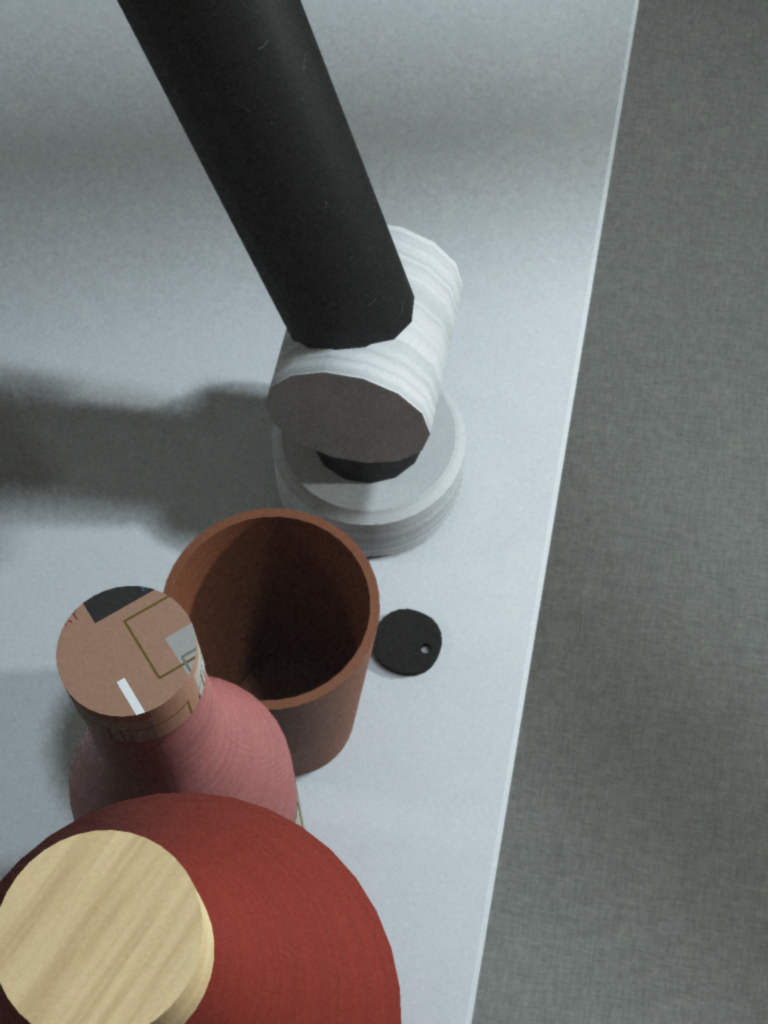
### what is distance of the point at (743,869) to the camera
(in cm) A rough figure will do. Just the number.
130

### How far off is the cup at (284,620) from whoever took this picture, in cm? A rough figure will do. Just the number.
54

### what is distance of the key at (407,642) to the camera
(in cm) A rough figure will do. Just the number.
57

